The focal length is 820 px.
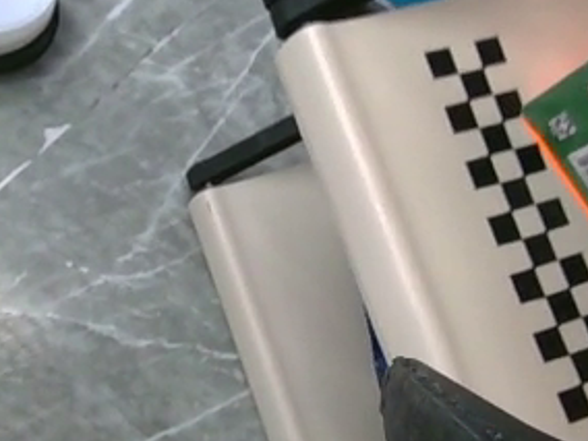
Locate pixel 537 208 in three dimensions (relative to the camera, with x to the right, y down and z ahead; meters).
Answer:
(0.098, -0.005, 0.350)

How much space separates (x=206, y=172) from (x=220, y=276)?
2.67 inches

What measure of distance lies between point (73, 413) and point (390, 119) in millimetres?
283

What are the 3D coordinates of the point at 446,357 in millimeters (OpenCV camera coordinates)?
(56, 52, 313)

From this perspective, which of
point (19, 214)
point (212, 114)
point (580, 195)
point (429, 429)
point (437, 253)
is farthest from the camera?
point (212, 114)

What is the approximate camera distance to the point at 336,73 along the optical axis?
0.333 meters

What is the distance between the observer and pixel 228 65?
23.21 inches

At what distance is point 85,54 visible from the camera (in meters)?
0.562

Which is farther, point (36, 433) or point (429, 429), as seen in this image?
point (36, 433)

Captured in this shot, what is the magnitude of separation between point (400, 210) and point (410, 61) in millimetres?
66

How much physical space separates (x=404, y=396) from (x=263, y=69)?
480 millimetres

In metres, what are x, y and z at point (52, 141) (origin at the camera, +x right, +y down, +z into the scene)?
(-0.163, -0.054, 0.538)

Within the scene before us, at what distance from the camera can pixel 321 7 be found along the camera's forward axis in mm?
342

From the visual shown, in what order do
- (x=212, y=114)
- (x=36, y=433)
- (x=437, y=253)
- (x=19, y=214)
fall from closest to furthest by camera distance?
(x=437, y=253), (x=36, y=433), (x=19, y=214), (x=212, y=114)

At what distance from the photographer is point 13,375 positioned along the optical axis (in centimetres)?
48.7

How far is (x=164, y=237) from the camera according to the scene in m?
0.540

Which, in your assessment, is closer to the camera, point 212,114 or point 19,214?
point 19,214

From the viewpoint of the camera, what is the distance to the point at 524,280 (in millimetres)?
337

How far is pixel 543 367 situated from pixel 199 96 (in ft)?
1.083

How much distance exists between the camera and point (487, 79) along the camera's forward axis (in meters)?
0.359

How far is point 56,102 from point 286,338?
22.4 cm

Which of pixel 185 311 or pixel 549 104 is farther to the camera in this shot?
pixel 185 311

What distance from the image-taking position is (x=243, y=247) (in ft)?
1.698
